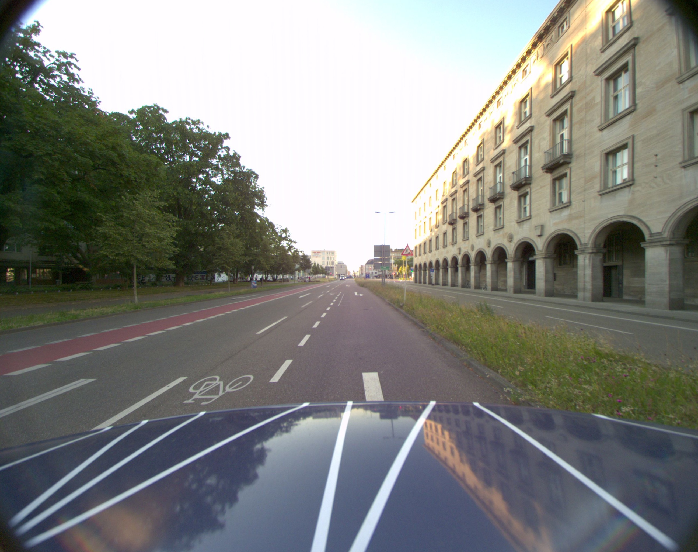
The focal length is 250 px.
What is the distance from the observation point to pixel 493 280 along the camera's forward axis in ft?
85.2

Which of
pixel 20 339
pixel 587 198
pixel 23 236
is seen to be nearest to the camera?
pixel 20 339

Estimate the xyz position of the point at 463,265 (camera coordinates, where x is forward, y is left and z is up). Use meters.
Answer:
(33.07, -15.31, 1.73)

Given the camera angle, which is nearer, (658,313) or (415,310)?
(415,310)

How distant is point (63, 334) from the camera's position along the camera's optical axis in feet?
26.7

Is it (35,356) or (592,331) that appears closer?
(35,356)

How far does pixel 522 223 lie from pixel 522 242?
1629 millimetres

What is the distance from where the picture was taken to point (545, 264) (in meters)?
18.7

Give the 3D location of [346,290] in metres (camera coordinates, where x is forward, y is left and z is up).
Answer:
(28.12, 0.43, -1.32)

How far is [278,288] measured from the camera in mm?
35095

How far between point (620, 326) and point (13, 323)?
75.1 ft

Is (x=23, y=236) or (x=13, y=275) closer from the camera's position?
(x=23, y=236)

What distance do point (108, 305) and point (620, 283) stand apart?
3304cm

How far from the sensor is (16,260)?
38240 millimetres

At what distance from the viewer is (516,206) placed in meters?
22.0

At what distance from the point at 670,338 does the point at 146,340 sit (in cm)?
1515

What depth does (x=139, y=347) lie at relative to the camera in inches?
244

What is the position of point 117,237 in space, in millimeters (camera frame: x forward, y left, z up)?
(13175, 12533, 2197)

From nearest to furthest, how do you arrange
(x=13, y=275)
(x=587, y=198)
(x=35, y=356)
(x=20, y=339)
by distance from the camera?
(x=35, y=356)
(x=20, y=339)
(x=587, y=198)
(x=13, y=275)

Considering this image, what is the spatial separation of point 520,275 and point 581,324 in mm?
15105

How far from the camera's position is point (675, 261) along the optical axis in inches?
449

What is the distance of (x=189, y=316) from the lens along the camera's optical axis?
37.0ft

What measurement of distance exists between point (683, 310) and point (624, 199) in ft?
20.0
